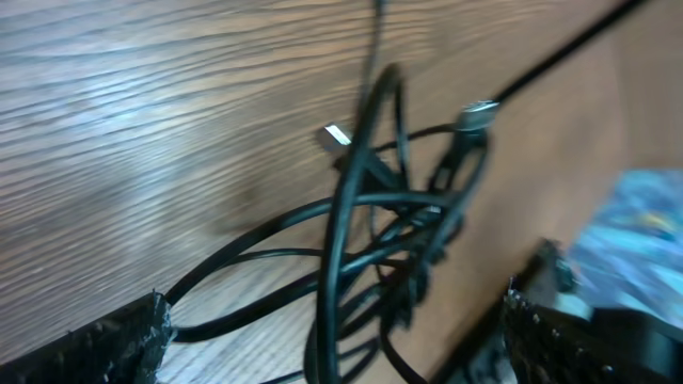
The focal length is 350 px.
**Question:** How far back from the lens is point (641,106)?
1) 67.6 centimeters
2) 16.2 centimeters
3) 33.1 centimeters
**Answer:** 1

**Question:** Which is at a greater distance from the camera, point (526,298) or point (583,216)?
1) point (526,298)
2) point (583,216)
**Answer:** 2

**Question:** What's the z-distance of point (90,35) from the camera?
1) 33.4 centimeters
2) 18.0 centimeters
**Answer:** 2

**Question:** Checking: how far is point (152,122) from my camera right now?
1) 45.6 centimeters
2) 13.1 centimeters
3) 30.1 centimeters
4) 19.8 centimeters
**Answer:** 4

**Question:** Length of the straight line joining point (641,106) and point (152,122)?
1) 34.2 centimeters
2) 54.1 centimeters
3) 85.7 centimeters
4) 21.6 centimeters
**Answer:** 3

**Question:** What distance separates point (289,334) from the camera?
1) 25.6 centimeters
2) 107.0 centimeters
3) 66.4 centimeters
4) 41.2 centimeters
**Answer:** 1

